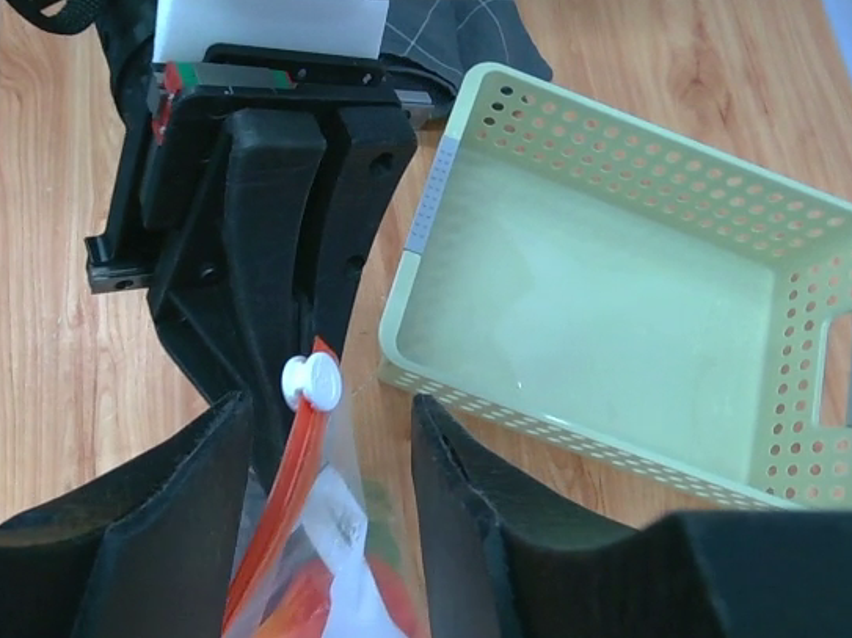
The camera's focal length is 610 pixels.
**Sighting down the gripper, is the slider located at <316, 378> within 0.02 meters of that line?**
yes

